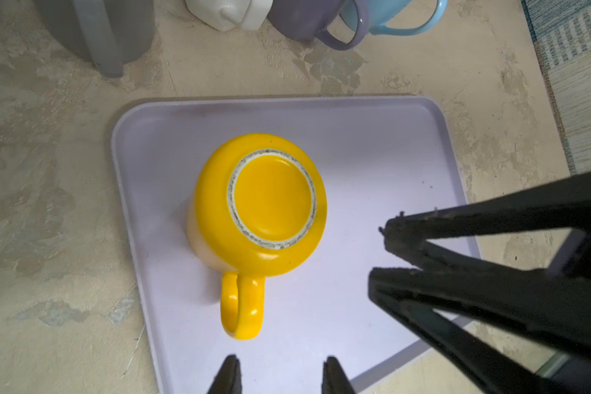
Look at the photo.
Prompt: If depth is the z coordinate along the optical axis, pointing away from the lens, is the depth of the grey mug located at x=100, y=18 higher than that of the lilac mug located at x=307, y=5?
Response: no

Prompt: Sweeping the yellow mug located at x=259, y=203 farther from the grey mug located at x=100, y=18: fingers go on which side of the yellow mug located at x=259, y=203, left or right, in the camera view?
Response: left

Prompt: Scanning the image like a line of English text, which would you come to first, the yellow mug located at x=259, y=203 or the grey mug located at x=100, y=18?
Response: the grey mug

